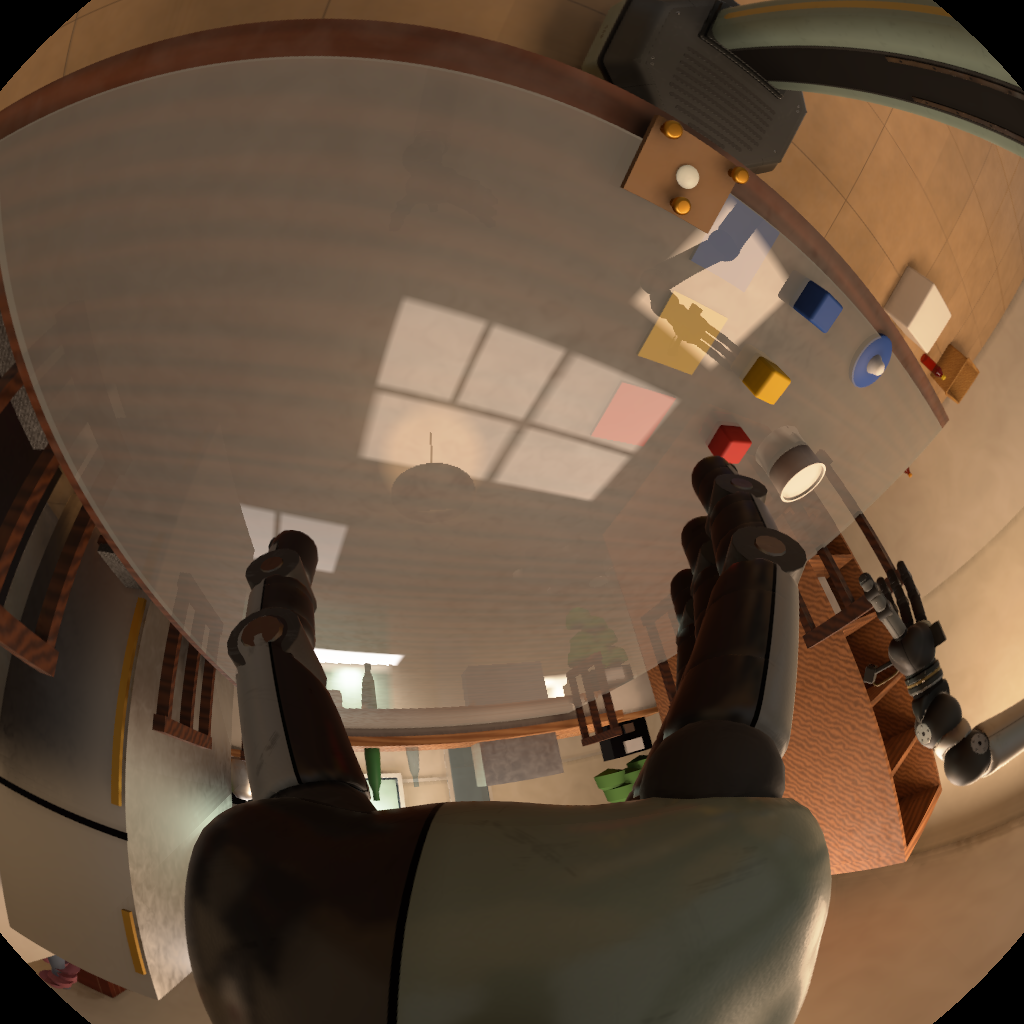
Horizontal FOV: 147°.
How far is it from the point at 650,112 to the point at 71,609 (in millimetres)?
2194

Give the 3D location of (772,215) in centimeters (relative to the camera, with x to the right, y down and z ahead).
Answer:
(28.6, -32.5, 28.6)

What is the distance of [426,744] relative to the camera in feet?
6.800

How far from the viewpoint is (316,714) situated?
65mm

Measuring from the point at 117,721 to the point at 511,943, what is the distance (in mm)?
1681

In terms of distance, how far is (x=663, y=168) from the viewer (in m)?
0.234

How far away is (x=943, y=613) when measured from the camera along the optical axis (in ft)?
5.442

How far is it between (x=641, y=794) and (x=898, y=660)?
59.5 cm

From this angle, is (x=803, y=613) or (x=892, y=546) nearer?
(x=803, y=613)

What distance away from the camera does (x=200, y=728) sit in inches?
39.46

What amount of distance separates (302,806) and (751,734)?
0.056 m

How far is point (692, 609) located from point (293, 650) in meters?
0.119

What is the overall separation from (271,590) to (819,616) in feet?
8.014

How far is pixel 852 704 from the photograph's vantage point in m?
1.376

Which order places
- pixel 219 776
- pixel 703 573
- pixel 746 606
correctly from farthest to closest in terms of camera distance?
pixel 219 776 > pixel 703 573 > pixel 746 606

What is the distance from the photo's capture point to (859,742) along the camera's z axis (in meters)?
1.264

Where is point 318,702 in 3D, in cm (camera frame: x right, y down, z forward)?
(-4.0, 3.9, 6.9)

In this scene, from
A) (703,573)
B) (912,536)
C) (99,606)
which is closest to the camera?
(703,573)

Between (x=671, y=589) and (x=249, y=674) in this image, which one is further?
(x=671, y=589)

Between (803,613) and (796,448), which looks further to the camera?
(803,613)

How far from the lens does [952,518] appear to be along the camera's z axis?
1655 mm

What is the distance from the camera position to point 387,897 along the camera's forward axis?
0.065 ft

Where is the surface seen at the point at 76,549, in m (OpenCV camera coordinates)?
(-0.847, 0.073, 0.439)
